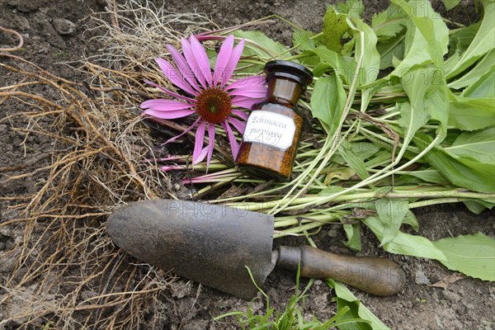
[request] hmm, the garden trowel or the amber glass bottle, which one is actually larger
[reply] The garden trowel
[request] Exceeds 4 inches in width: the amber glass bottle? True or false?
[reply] False
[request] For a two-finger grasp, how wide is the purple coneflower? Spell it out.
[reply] Five inches
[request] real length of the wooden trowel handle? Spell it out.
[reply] Five inches
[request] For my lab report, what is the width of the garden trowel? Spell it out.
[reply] Three inches
